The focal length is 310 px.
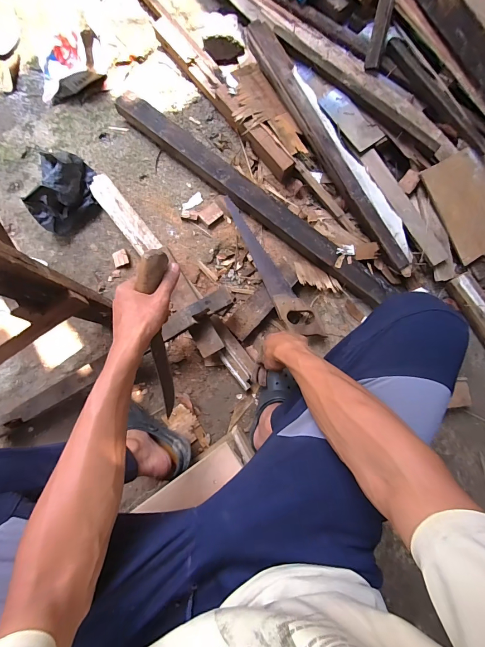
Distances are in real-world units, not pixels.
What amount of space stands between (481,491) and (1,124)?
5.285ft

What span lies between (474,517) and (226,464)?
37.3cm

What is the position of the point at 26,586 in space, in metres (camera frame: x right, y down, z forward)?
(-0.184, 0.224, 0.267)

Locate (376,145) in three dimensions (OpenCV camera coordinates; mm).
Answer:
(349, -464, 820)

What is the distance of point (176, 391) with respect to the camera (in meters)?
0.802

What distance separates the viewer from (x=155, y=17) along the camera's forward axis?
89.4cm

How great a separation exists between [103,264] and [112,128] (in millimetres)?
385

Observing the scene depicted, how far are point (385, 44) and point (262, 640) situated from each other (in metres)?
1.157

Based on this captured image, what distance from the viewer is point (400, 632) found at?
0.253 m

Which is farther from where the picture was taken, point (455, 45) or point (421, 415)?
point (455, 45)

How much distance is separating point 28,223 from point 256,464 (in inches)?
32.89

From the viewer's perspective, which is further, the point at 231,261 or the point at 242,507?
the point at 231,261

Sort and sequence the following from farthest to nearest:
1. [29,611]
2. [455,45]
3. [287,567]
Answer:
[455,45], [287,567], [29,611]

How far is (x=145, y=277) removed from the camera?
41.1cm

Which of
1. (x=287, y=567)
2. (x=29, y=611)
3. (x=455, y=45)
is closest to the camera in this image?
(x=29, y=611)

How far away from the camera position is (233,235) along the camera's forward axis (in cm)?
83.9

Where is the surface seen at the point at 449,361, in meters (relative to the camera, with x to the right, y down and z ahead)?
(0.254, 0.046, 0.386)

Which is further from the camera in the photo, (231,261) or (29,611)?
(231,261)

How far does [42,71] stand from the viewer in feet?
2.903

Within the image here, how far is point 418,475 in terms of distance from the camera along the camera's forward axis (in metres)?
0.273

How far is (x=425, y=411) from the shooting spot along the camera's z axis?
0.370 m

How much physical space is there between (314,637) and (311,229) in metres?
0.747

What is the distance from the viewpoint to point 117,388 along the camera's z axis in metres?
0.366
